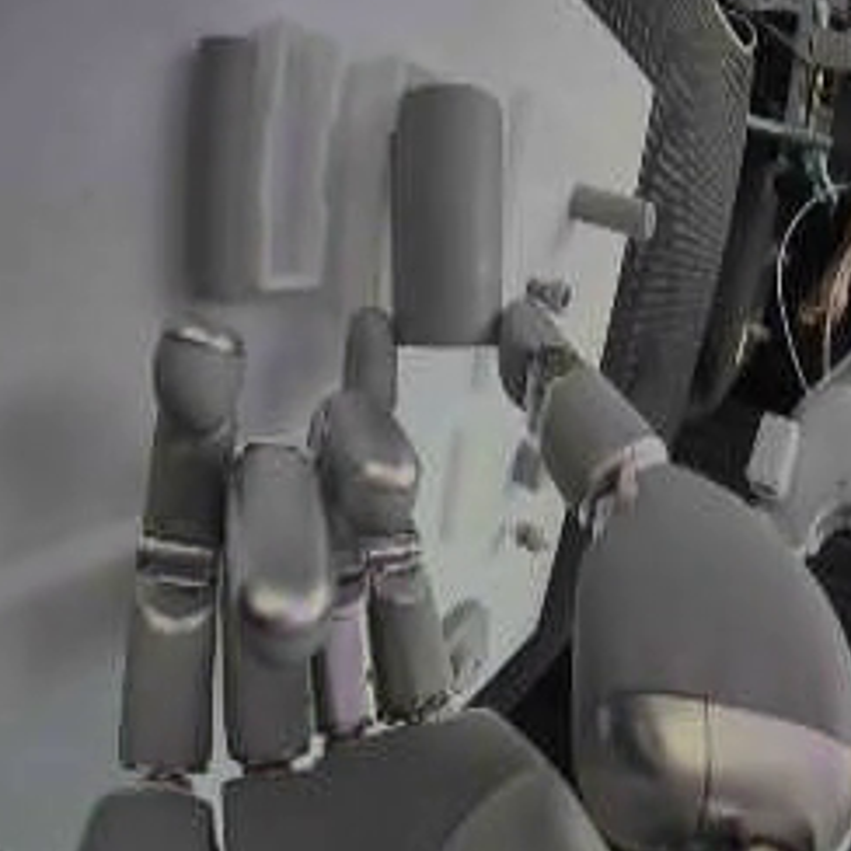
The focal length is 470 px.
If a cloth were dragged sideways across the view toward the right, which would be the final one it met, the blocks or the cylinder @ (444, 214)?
The cylinder

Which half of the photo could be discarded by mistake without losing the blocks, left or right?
Right

